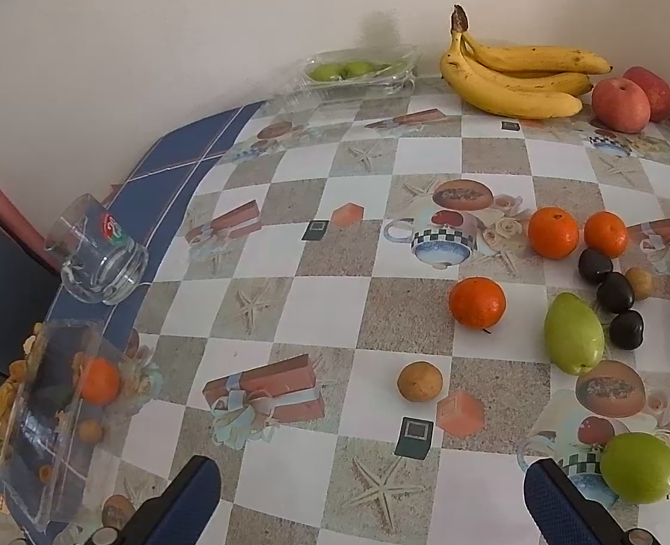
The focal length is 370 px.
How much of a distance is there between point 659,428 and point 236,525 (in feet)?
0.951

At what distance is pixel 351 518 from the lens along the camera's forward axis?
180 millimetres

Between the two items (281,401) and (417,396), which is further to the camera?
(281,401)

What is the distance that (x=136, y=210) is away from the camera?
499 mm

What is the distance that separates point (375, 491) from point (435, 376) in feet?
0.257

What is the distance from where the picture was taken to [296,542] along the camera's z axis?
0.179 m

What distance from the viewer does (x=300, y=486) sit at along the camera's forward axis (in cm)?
20.1

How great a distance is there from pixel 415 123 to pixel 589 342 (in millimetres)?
314

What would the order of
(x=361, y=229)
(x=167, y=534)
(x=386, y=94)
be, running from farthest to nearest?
(x=386, y=94), (x=361, y=229), (x=167, y=534)

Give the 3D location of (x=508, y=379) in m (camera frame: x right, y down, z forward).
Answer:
(0.108, 0.064, 0.203)

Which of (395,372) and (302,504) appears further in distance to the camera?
(395,372)

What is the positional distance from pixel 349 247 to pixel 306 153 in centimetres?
16.3

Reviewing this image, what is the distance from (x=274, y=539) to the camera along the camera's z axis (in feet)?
0.600

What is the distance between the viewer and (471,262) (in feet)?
0.867

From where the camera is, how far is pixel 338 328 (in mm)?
263

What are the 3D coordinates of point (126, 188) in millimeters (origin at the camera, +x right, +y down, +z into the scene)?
(-372, -167, 572)

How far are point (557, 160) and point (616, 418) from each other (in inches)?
9.76

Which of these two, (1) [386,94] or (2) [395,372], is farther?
(1) [386,94]

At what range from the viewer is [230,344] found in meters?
0.285

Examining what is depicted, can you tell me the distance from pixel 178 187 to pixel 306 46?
28.7 cm

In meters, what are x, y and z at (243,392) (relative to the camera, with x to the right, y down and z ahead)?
(-0.069, 0.086, 0.255)

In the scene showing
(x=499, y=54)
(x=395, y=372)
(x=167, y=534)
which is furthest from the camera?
(x=499, y=54)

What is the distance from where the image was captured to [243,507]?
202 millimetres
